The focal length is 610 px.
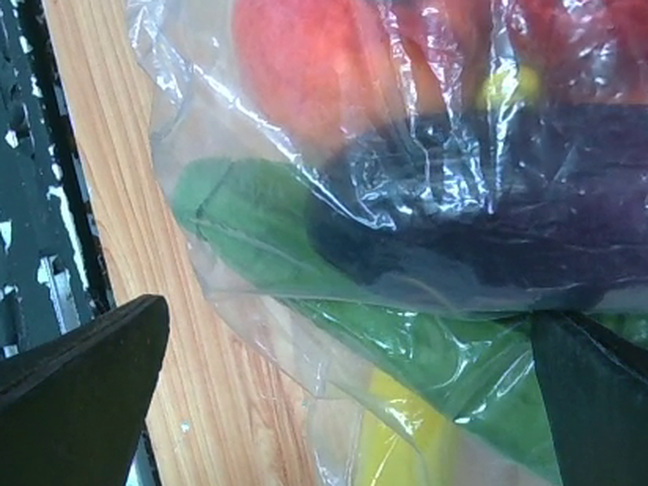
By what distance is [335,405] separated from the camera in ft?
0.806

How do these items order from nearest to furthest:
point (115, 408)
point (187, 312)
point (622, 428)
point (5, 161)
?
point (622, 428), point (115, 408), point (187, 312), point (5, 161)

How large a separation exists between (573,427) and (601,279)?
3.2 cm

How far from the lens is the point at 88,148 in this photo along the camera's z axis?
275 mm

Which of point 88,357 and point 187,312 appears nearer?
point 88,357

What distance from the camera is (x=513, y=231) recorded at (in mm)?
127

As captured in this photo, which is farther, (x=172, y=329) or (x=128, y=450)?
(x=172, y=329)

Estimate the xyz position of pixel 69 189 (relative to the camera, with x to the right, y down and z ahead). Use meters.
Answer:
(-0.113, -0.024, 0.283)

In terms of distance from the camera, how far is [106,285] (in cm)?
28.2

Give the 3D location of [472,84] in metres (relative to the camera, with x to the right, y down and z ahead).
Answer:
(0.034, -0.036, 0.137)

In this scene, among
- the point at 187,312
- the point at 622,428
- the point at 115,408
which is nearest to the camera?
the point at 622,428

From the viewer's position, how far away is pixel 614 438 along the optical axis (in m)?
0.098

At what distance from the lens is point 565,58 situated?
0.133 meters

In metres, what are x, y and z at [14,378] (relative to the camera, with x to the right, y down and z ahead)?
(-0.047, 0.021, 0.097)

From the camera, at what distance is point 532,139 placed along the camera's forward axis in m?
0.129

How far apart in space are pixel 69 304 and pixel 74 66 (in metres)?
0.106

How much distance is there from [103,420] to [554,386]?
0.092 m

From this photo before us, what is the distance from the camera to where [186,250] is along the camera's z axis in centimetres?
25.7

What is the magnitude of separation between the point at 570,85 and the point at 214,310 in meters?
0.174

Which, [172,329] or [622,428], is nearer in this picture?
[622,428]

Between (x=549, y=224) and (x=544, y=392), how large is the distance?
0.131 feet

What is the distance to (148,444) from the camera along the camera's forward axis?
0.283 meters
